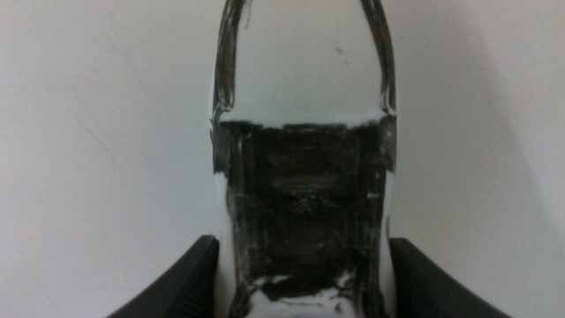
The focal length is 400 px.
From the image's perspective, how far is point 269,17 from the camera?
0.09 meters

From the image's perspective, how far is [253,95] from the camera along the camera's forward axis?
0.307 ft

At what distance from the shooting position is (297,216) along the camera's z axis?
91 mm

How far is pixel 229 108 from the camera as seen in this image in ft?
0.31

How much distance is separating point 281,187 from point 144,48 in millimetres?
84

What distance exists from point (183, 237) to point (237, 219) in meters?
0.07

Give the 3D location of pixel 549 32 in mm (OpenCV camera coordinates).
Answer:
(94, -44, 138)

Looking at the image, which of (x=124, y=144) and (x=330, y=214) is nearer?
(x=330, y=214)

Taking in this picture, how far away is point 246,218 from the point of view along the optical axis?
0.298 feet

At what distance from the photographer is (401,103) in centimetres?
14.4

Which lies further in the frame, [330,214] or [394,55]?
[394,55]

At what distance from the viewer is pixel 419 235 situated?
15.1cm

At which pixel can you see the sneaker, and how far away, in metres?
(300, 191), 0.091 metres

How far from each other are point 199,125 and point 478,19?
4.10 inches

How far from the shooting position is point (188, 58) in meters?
0.14

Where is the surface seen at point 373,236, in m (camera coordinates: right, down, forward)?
(0.023, 0.018, 0.094)

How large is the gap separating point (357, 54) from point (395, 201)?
0.237 ft

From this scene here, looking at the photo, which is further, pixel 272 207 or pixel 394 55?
pixel 394 55
